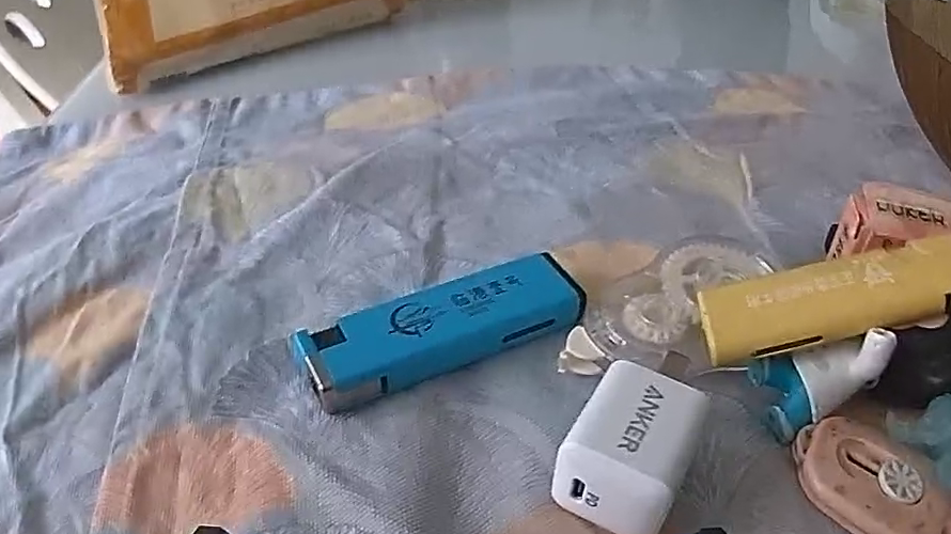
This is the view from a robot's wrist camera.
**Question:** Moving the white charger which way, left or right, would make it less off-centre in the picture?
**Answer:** left

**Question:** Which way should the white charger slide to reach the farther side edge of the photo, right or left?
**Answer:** left

